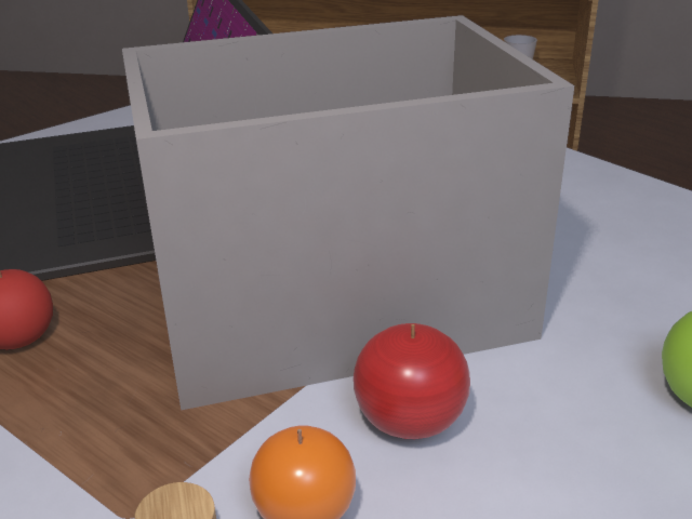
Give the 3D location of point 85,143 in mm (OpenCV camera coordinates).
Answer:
(-330, -147, 1024)

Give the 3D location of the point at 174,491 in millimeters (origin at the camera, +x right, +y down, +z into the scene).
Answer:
(-109, 147, 513)

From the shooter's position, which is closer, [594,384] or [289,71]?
[594,384]

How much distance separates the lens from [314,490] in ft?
1.565

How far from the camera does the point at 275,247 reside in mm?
563

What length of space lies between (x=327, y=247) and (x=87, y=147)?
555 mm

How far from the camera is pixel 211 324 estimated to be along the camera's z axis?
0.581 m

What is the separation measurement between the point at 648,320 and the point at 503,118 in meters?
0.254

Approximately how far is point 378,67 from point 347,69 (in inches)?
1.15

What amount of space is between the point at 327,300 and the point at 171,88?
0.233 m

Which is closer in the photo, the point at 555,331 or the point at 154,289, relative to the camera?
the point at 555,331

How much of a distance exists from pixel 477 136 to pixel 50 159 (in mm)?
620

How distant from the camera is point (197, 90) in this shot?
2.251 ft

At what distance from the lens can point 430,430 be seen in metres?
0.551

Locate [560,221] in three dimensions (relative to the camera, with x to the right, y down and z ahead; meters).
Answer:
(0.227, -0.041, 0.853)

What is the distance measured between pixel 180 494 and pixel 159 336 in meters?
0.207

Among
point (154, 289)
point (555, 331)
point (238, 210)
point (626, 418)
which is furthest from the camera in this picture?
point (154, 289)

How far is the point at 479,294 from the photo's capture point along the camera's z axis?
63.6cm

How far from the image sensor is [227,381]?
2.001 feet

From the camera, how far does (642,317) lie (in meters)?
0.703

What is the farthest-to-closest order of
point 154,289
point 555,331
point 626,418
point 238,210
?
point 154,289 → point 555,331 → point 626,418 → point 238,210

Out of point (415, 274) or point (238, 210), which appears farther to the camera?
point (415, 274)

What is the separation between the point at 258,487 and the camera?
487 millimetres
